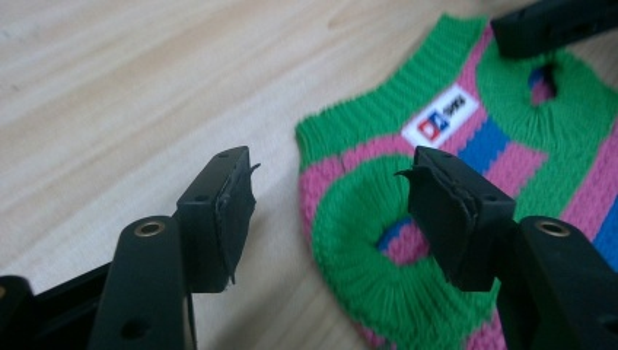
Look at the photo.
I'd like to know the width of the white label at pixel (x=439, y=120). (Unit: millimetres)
15 mm
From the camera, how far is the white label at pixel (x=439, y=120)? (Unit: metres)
0.129 m
